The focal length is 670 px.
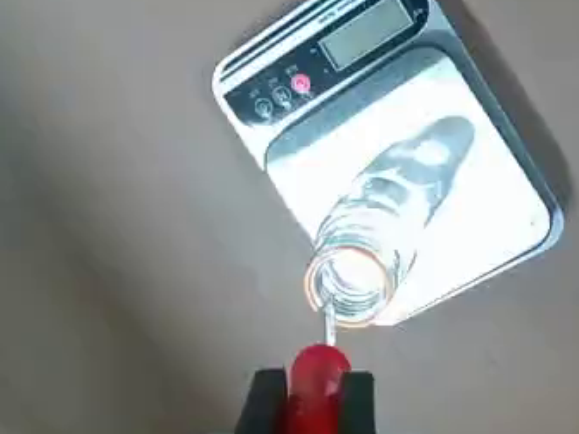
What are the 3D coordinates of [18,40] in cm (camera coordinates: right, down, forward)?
(-18.3, -12.1, 46.4)

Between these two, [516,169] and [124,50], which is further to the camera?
[124,50]

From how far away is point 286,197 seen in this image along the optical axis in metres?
0.417

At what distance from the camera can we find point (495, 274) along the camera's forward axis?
1.339ft

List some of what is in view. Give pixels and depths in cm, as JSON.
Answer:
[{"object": "dropper", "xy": [312, 379], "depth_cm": 15.9}, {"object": "balance", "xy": [357, 38], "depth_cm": 38.4}]

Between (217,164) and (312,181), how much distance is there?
0.080 m

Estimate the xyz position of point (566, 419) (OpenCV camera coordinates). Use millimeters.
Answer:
(192, 140, 454)

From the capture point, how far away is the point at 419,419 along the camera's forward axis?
1.588ft

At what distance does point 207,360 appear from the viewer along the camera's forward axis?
0.514 meters

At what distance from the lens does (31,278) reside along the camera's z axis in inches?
20.85

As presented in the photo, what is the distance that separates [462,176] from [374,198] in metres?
0.053

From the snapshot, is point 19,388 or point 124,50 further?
point 19,388

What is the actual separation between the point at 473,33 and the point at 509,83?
37mm

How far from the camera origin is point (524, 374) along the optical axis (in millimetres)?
451

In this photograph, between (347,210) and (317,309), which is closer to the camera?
(317,309)

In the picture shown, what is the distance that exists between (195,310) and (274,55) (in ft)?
0.661

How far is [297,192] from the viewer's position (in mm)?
414

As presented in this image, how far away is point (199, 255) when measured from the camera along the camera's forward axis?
1.590 feet
